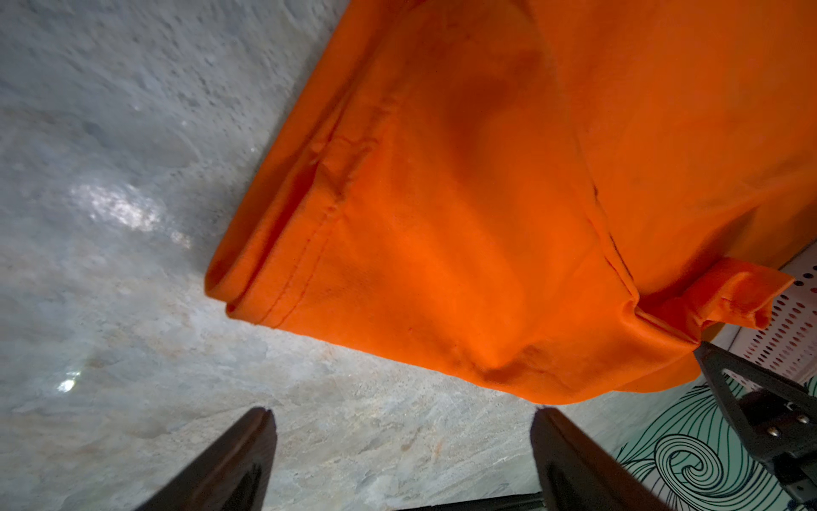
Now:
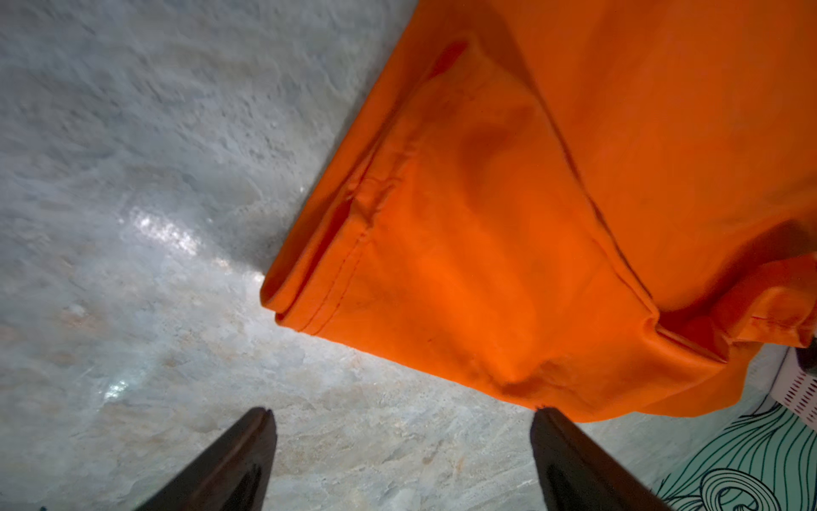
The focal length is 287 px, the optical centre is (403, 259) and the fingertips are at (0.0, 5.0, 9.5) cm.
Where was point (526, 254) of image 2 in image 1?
[516, 235]
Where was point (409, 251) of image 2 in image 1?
[386, 229]
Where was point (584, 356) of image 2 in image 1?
[565, 340]
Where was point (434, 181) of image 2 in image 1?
[418, 144]
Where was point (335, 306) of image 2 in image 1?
[300, 294]
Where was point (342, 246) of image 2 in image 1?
[306, 222]
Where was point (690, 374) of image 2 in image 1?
[663, 354]
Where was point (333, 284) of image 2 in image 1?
[295, 268]
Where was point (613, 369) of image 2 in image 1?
[592, 352]
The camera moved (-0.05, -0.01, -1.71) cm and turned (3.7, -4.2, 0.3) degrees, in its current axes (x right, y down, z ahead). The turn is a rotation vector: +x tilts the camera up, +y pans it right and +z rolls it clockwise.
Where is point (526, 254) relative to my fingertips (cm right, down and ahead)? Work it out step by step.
Match in image 1: (516, 235)
Lens distortion: small
Corrected for the turn = (516, 235) rotated by (-3.7, 4.2, -0.3) degrees = (541, 252)
Disparity in x = 541 − 526 = 15 px
Pixels from centre = 541 − 403 = 138 px
Depth = (focal length × move right − pixels from centre × move ahead) ÷ disparity = (287 × (-0.05) − 138 × (-1.71)) ÷ 15 = (-14.35 − (-235.98)) ÷ 15 = 221.63 ÷ 15 = 14.8 cm
Right of the camera = (x − centre x) × depth ÷ focal length = (526 − 403) × 14.8 ÷ 287 = 6.3 cm
Down from the camera = (y − centre y) × depth ÷ focal length = (254 − 259) × 14.8 ÷ 287 = -0.3 cm
Offset = (right, down, depth) − fingertips = (6.3, -0.3, 14.8) − (0.0, 5.0, 9.5) = (6.3, -5.3, 5.3) cm
Between the fingers? no
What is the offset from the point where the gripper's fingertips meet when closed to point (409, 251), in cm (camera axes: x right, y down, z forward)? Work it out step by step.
Match in image 1: (386, 229)
Lens distortion: small
Corrected for the turn = (386, 229) rotated by (-3.7, 4.2, -0.3) degrees = (407, 248)
Disparity in y = 248 − 251 = -3 px, too small to triangulate
Depth by eye ≈ 12.6 cm
Right of the camera = (x − centre x) × depth ÷ focal length = (409 − 403) × 12.6 ÷ 287 = 0.3 cm
Down from the camera = (y − centre y) × depth ÷ focal length = (251 − 259) × 12.6 ÷ 287 = -0.4 cm
Offset = (right, down, depth) − fingertips = (0.3, -0.4, 12.6) − (0.0, 5.0, 9.5) = (0.3, -5.4, 3.1) cm
Between the fingers? no
